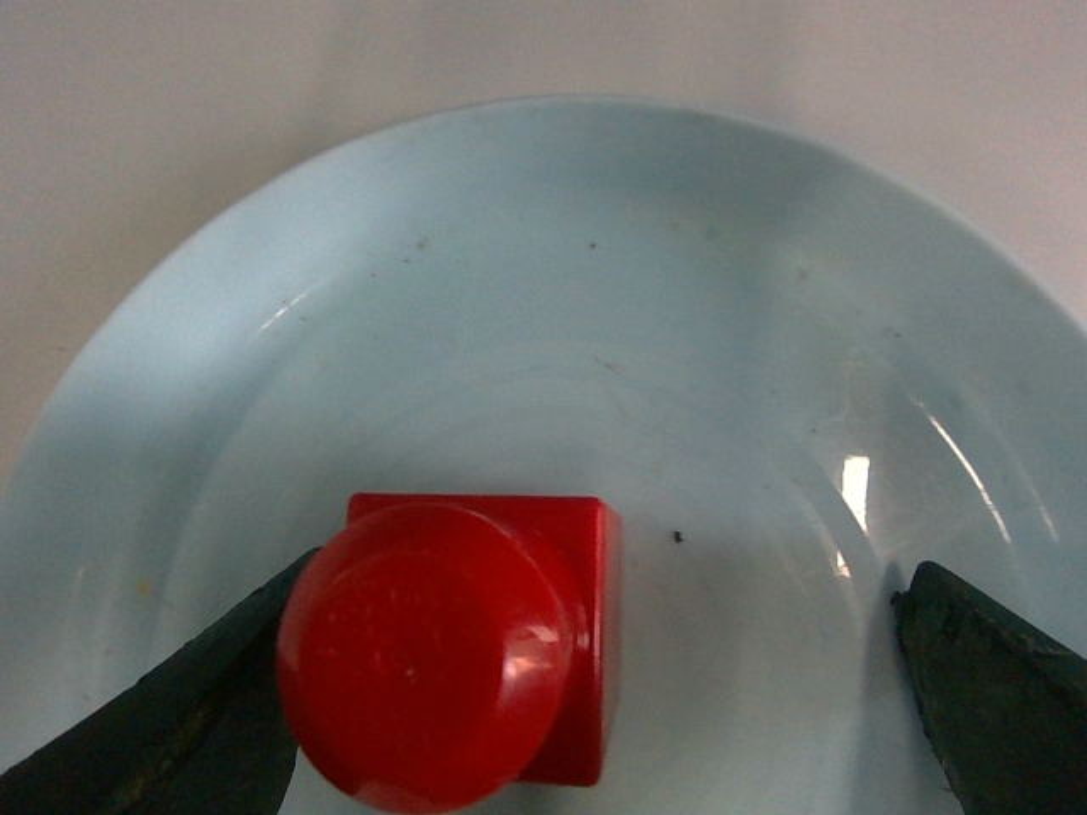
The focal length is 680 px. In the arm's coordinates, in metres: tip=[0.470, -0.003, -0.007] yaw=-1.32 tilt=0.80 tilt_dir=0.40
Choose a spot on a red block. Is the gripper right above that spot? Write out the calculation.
Red block: at (467, 637)
Where the gripper would land: (614, 576)
Error right in the picture ≈ -0.011 m
Error up in the picture ≈ -0.007 m
Picture right, in the arm's axes = (cos(yaw), sin(yaw)) = (cos(-1.32), sin(-1.32)) = (0.248, -0.969)
Picture up, in the arm's axes = (-sin(yaw), cos(yaw)) = (0.969, 0.248)
Move = error right * picture right + error up * picture up = -0.011 * (0.248, -0.969) + (-0.007) * (0.969, 0.248) = (-0.010, 0.009) m
New position = tip + move = (0.470, -0.003) + (-0.010, 0.009) = (0.460, 0.006) m
Distance to move = sqrt((-0.010)^2 + 0.009^2) = 0.013 m
Lined up (within 0.02 m)? 0.013 < 0.02, so yes
